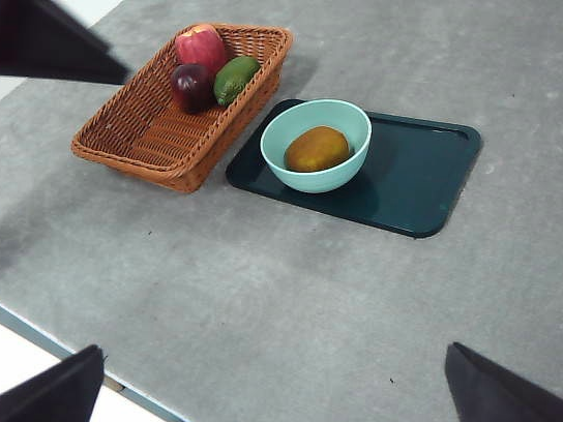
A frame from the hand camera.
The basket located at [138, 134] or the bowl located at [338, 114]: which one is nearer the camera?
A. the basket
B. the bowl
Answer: B
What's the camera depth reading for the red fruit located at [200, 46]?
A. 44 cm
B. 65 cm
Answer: B
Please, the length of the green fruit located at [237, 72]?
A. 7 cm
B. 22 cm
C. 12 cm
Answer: A
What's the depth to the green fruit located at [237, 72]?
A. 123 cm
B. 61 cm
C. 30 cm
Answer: B
